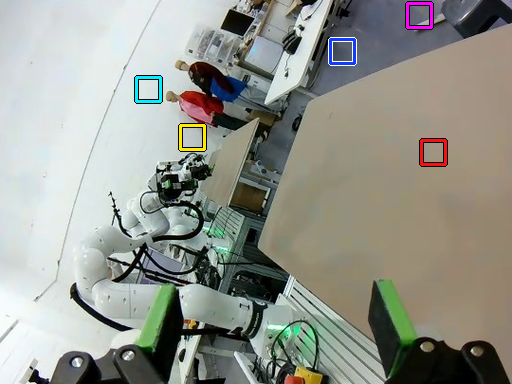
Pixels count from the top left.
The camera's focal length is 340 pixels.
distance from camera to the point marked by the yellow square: 17.4 ft
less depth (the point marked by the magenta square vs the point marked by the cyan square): The point marked by the magenta square
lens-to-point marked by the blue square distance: 11.3 ft
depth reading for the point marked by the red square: 1.9 ft
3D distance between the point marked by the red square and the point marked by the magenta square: 7.4 ft
